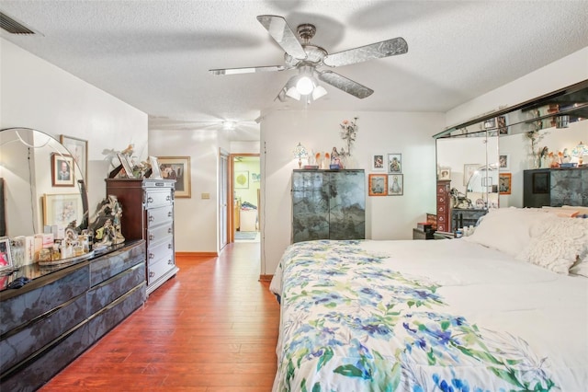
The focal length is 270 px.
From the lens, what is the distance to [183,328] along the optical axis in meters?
2.54

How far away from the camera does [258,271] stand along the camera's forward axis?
4254mm

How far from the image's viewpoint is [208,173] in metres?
5.18

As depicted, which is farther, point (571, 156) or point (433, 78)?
point (433, 78)

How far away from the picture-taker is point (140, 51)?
7.24 ft

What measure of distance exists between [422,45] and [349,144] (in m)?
1.98

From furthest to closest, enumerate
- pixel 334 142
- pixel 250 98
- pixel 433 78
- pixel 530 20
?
pixel 334 142 → pixel 250 98 → pixel 433 78 → pixel 530 20

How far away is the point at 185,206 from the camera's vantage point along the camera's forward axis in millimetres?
5184

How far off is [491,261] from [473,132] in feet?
6.73

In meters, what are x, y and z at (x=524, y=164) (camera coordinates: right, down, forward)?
(2.26, -0.31, 2.62)

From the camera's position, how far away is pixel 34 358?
1726mm

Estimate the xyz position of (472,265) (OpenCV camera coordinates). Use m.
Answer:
(1.20, 0.47, 1.79)

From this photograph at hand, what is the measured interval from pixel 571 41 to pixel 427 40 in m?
1.14

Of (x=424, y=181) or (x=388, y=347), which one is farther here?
(x=424, y=181)

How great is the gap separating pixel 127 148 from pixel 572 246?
14.7ft

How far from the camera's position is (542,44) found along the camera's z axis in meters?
2.11

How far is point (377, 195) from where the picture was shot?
4.09 m

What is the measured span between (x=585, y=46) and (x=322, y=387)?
10.5ft

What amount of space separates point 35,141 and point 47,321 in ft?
4.88

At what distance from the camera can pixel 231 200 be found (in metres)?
6.29

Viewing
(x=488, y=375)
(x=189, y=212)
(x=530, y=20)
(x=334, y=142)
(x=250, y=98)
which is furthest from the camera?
(x=189, y=212)

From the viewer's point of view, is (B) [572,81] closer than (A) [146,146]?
Yes

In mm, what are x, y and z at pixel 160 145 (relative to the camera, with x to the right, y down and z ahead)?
(-2576, -965, 5129)
